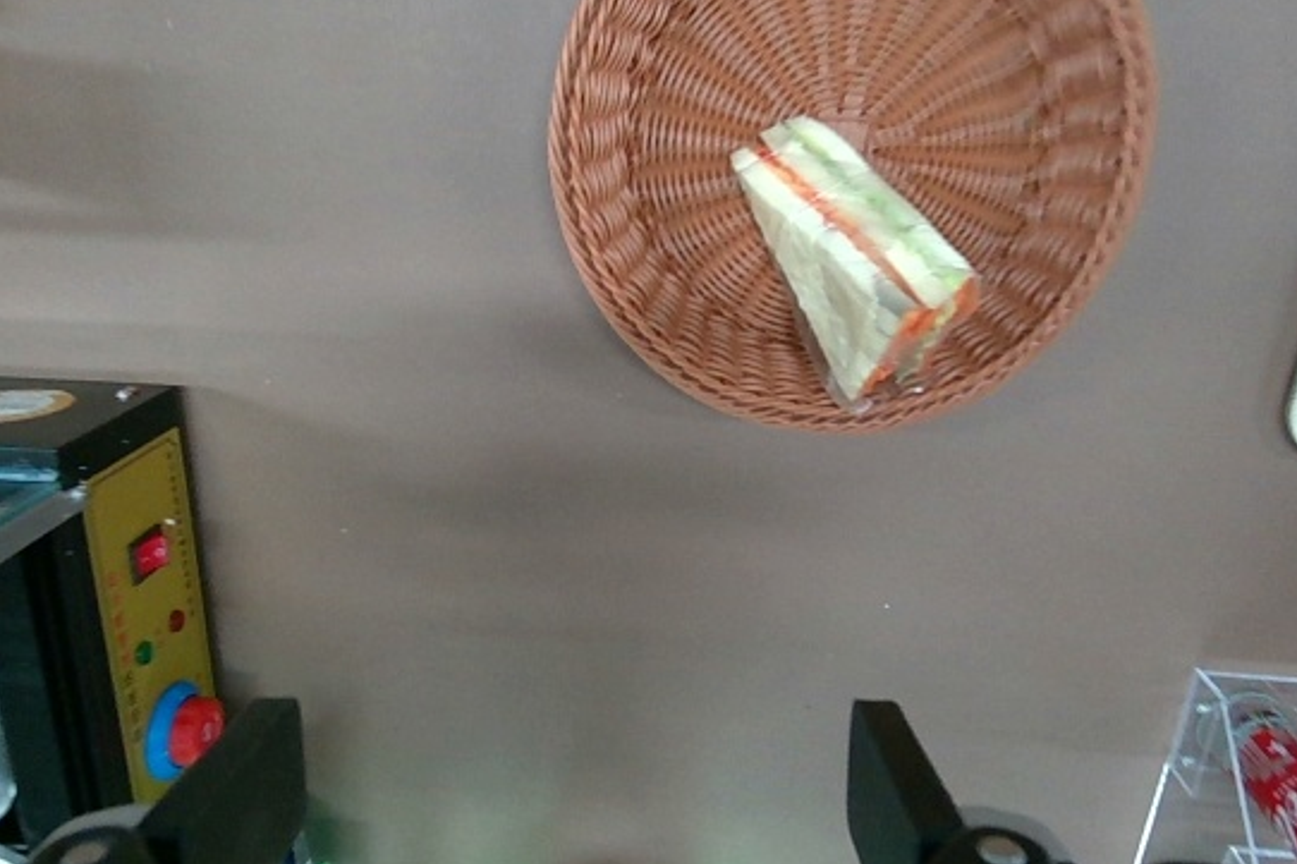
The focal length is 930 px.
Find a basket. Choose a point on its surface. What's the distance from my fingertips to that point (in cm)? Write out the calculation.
Where the fingertips would meet: at (583, 714), depth ≈ 16.3 cm
Basket: at (671, 46), depth ≈ 48.7 cm
Ahead = object depth - fingertip depth = 48.7 - 16.3 = 32.4 cm
Right of the fingertips ≈ 2.2 cm
Down from the fingertips ≈ -24.7 cm
Distance = sqrt(ahead^2 + right^2 + down^2) = sqrt(32.4^2 + 2.2^2 + (-24.7)^2) = 40.8 cm
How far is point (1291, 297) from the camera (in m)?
0.517
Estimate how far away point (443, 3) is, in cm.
49.1
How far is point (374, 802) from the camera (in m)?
0.654
